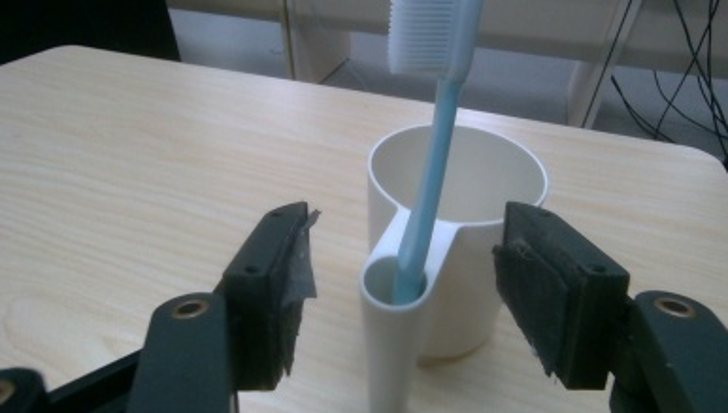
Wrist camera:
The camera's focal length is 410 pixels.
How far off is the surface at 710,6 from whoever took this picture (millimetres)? 1099 millimetres
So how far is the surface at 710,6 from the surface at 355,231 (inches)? 54.0 inches
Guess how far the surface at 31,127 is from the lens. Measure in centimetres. 39.8 centimetres
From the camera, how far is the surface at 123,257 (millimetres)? 268 millimetres
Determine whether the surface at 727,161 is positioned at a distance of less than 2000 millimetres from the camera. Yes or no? Yes
